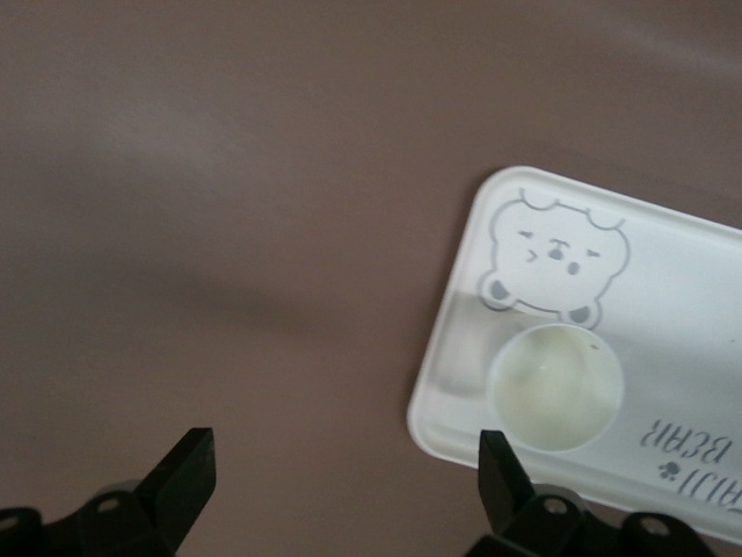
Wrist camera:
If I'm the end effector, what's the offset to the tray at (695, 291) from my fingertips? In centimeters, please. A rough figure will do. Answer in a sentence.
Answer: In the end effector's own frame, reaching the tray at (695, 291) takes a move of 25 cm right, 4 cm up and 17 cm forward.
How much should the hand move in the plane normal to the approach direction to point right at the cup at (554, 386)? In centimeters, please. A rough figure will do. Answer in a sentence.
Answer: The alignment correction needed for the cup at (554, 386) in the gripper frame is 14 cm right and 3 cm down.
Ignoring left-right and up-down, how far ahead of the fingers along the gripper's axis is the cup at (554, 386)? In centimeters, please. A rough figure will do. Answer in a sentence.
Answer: The remaining forward travel before the fingers are even with the cup at (554, 386) is 17 cm.
